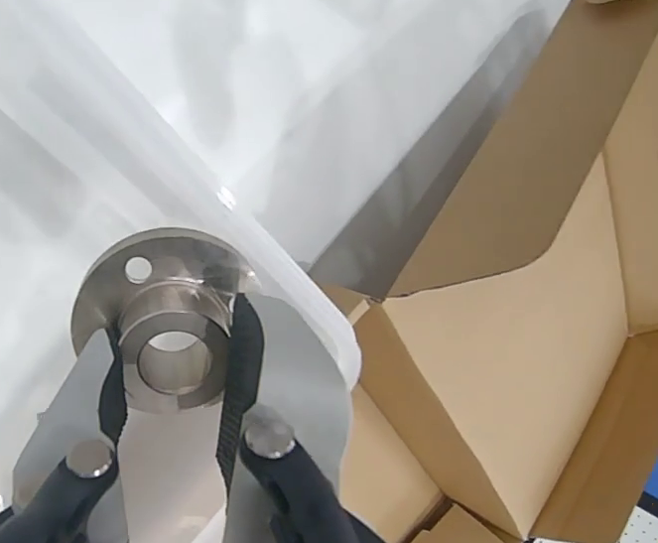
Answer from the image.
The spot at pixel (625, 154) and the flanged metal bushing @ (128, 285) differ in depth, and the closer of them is the flanged metal bushing @ (128, 285).
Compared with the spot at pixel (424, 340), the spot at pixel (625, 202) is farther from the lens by 15.6 cm.
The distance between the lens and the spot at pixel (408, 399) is 30.2 cm.
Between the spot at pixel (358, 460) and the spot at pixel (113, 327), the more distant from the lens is the spot at pixel (358, 460).
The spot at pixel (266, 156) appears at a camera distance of 24.1 cm.
